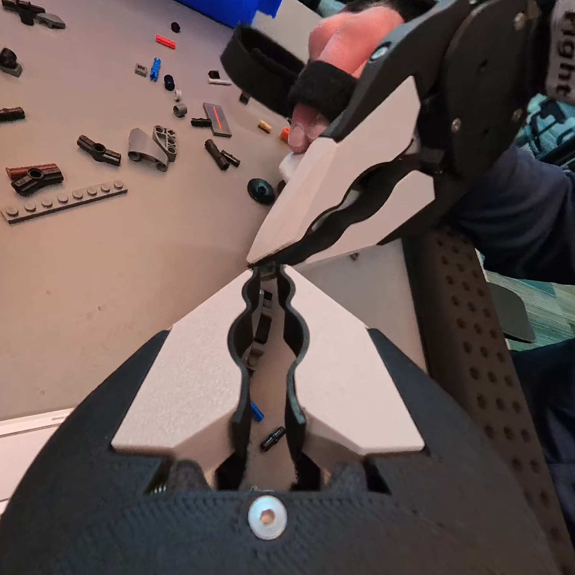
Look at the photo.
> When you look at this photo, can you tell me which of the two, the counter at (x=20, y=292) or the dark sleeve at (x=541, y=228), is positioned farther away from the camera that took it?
Probably the dark sleeve.
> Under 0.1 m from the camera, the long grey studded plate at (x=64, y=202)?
no
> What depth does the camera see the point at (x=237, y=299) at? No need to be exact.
I'd estimate 0.11 m.
